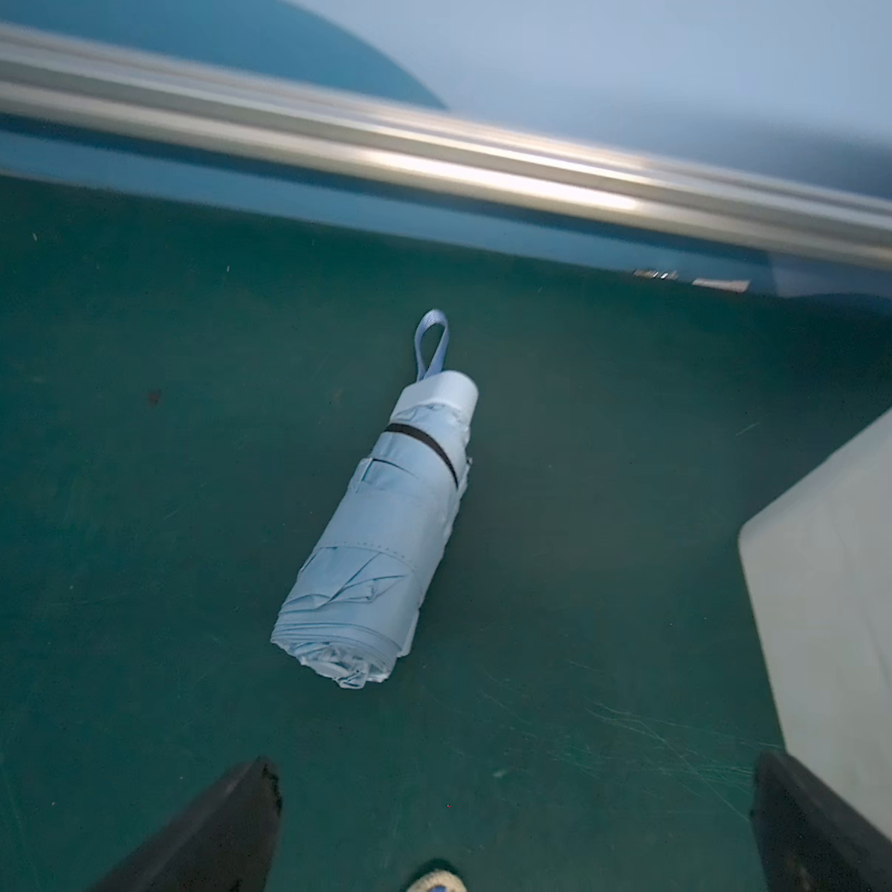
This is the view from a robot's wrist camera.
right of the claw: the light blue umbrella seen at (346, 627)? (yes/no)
no

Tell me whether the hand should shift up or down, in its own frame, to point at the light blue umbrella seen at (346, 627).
down

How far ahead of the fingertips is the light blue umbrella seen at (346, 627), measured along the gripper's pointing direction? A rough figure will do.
around 9 cm

